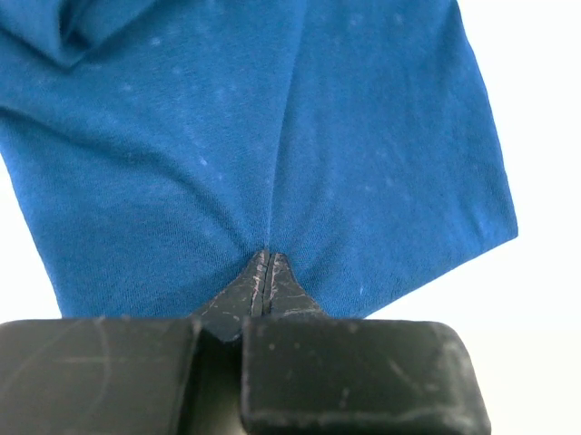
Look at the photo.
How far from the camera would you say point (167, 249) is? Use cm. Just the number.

12.8

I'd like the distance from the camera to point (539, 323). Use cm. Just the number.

21.7

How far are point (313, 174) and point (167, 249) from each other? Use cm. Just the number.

6.5

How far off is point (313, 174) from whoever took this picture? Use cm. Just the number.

14.8

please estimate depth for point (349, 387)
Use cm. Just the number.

3.1

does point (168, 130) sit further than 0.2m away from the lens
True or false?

False.

